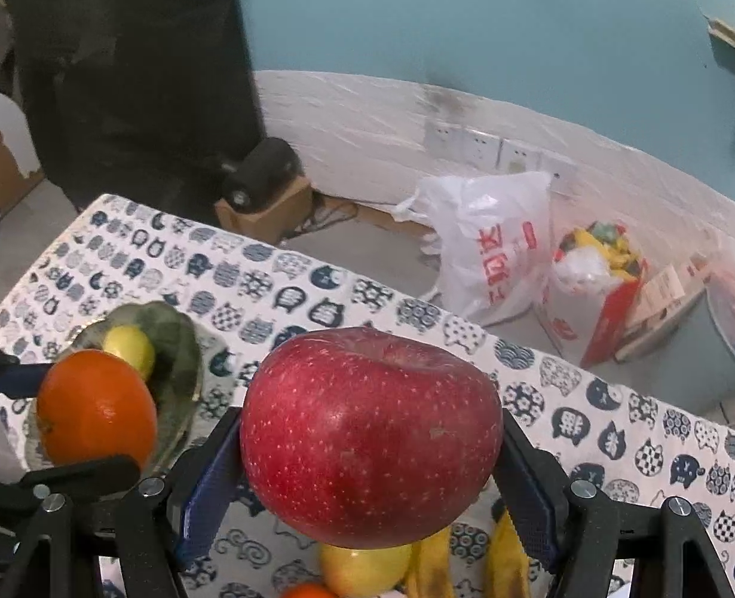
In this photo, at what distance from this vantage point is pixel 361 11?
1.982 ft

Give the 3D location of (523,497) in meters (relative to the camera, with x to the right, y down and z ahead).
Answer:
(0.037, 0.047, 0.073)

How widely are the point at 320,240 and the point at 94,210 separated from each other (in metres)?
0.60

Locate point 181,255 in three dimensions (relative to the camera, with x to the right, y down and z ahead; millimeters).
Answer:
(-250, -61, 451)

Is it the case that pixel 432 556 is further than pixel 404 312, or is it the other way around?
pixel 404 312

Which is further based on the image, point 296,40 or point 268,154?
point 268,154

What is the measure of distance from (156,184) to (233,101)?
302 mm

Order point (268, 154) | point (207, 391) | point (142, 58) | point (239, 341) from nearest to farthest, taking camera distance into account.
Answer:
point (207, 391) → point (239, 341) → point (142, 58) → point (268, 154)

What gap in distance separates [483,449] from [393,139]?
846mm

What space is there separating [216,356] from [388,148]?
2.219 ft

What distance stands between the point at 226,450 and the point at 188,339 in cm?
26.5

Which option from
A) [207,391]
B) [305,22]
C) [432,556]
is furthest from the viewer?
[305,22]

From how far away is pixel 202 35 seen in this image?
2.133 ft

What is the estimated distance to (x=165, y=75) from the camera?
2.071 ft

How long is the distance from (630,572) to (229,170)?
1.09 m

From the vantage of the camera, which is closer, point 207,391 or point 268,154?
point 207,391

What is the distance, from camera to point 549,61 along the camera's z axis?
0.51 meters

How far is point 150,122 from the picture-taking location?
665mm

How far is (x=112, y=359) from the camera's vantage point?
0.452 ft

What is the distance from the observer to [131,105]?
0.60 meters

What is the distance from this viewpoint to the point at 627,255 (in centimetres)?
59.0

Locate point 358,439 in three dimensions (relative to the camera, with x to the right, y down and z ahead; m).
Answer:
(-0.002, 0.028, 0.071)

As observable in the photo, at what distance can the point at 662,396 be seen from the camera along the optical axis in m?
0.61
